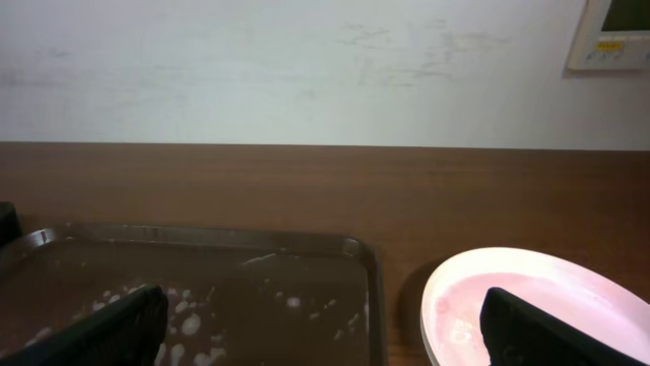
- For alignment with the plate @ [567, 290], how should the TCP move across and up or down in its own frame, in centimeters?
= right by 22.6 and down by 14.5
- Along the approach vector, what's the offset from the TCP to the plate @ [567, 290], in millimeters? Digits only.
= 163
